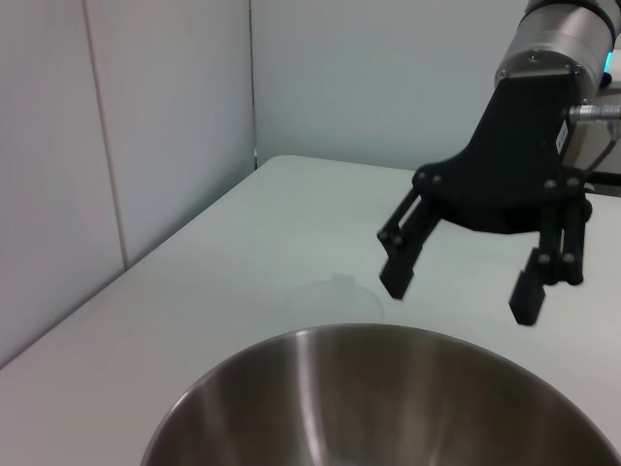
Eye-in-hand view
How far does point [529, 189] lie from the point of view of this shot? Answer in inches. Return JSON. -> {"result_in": 11.6}
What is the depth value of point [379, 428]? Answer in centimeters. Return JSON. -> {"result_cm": 36.4}
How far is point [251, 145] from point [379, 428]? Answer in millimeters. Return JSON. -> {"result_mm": 640}
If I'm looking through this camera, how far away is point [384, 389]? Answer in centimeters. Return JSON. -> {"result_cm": 36.2}
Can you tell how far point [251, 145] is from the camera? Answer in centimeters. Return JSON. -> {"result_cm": 93.4}
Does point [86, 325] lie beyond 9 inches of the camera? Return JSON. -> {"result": true}
